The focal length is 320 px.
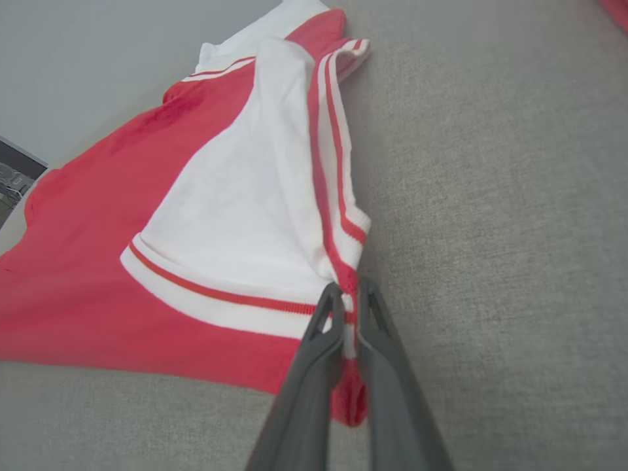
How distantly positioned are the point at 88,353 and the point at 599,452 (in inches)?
9.90

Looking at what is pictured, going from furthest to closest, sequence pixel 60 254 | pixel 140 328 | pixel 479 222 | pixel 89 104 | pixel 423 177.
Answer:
pixel 89 104 > pixel 60 254 > pixel 140 328 > pixel 423 177 > pixel 479 222

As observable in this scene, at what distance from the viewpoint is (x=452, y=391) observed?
95 mm

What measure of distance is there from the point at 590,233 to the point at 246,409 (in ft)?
0.470

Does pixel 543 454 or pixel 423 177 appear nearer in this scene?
pixel 543 454

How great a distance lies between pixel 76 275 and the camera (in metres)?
0.244

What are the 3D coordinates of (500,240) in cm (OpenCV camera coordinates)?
(6.5, 0.2, 10.7)

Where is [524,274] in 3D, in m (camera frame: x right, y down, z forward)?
(0.068, 0.012, 0.098)

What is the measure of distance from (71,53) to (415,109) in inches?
33.42

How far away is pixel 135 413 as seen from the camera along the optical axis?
0.556 feet

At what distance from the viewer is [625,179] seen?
0.094 meters

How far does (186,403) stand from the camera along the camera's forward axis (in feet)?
0.502

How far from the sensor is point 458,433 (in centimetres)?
8.9

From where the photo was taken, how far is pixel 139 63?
0.729 metres

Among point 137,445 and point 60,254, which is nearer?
point 137,445

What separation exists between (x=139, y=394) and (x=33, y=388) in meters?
0.136

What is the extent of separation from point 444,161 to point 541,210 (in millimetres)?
43

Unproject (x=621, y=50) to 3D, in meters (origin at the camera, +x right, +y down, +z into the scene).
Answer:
(0.117, -0.072, 0.114)

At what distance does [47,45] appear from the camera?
711 mm

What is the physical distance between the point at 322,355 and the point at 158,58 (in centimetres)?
81.4

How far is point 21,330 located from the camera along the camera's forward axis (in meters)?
0.249

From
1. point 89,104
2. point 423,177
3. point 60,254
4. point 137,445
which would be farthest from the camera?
point 89,104

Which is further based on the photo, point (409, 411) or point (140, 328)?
point (140, 328)
